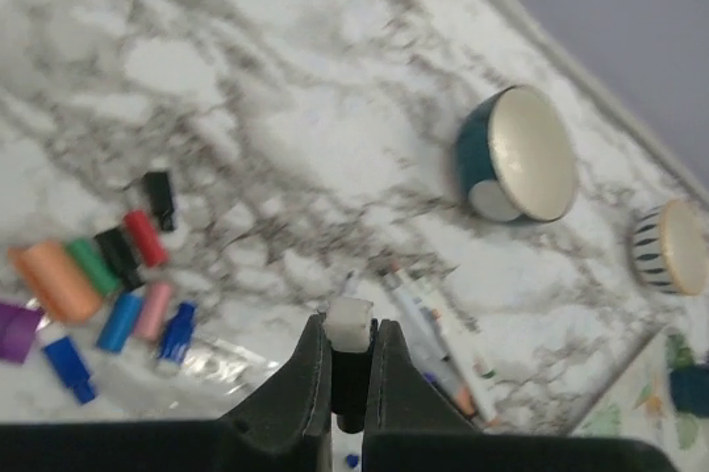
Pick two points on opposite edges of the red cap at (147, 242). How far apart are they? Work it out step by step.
Real size ~ 3.1 cm
Opposite edges: (131, 211), (159, 264)
Size in pixels = sqrt((159 - 131)**2 + (264 - 211)**2) = 60 px
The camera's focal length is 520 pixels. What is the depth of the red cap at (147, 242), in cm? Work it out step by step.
Depth = focal length * real size / size in pixels = 520 * 3.1 / 60 = 26.9 cm
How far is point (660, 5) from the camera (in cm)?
53.0
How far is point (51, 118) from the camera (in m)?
0.262
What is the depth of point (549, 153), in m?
0.437
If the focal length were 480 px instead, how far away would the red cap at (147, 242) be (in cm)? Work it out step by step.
Depth = focal length * real size / size in pixels = 480 * 3.1 / 60 = 24.8 cm
